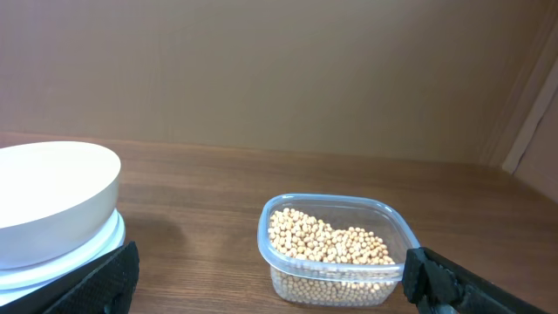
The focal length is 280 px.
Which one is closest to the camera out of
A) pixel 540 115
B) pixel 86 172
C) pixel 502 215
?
pixel 86 172

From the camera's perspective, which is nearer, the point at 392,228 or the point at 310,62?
the point at 392,228

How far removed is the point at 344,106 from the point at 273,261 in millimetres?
426

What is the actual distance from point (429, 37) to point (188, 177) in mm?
525

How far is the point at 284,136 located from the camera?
0.627 metres

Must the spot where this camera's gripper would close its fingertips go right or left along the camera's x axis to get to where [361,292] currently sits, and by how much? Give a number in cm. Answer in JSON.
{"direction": "right", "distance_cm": 8.1}

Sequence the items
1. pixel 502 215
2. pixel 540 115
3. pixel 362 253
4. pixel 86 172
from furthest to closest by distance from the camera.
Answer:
1. pixel 540 115
2. pixel 502 215
3. pixel 86 172
4. pixel 362 253

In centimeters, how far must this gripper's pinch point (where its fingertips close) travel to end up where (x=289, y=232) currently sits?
20.4

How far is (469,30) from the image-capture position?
537mm

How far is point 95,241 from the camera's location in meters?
0.291

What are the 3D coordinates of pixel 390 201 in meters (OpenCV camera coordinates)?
(0.195, 0.078, 0.483)

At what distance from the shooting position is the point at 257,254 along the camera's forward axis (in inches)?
13.73

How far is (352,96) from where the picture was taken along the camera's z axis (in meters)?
0.590

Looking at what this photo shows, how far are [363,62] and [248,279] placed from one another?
45.5cm

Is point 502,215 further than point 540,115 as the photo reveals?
No

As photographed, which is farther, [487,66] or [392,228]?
[487,66]

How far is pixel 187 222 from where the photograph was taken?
391mm

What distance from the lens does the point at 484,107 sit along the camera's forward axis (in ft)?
1.978

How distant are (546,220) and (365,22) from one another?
46.2 cm

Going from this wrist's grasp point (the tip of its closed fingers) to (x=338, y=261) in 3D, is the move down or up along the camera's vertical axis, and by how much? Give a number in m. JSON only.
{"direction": "down", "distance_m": 0.071}

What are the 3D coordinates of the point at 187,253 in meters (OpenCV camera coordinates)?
(-0.107, 0.117, 0.341)

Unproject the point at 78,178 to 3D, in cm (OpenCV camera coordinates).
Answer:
(-24.9, 2.7, 35.3)

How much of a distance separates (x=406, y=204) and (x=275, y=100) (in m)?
0.320

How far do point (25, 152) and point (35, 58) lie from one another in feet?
1.109

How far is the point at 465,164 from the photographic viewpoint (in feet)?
2.146

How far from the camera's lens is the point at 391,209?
0.329 m

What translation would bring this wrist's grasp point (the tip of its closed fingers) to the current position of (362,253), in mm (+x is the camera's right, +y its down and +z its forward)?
(95, 71, 214)
